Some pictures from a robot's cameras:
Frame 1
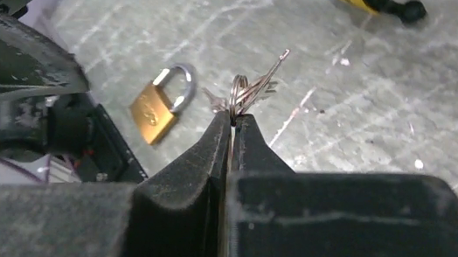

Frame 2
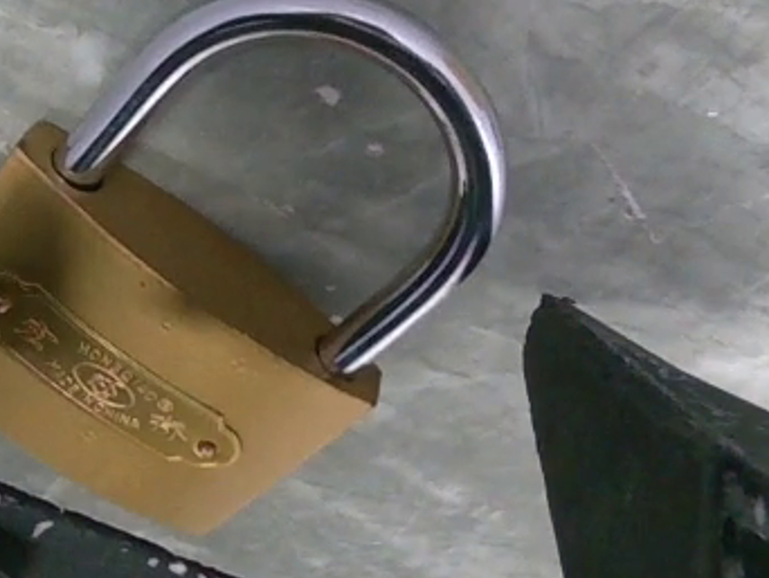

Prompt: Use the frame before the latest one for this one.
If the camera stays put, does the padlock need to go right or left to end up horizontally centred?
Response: right

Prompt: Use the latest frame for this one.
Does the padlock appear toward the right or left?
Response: left

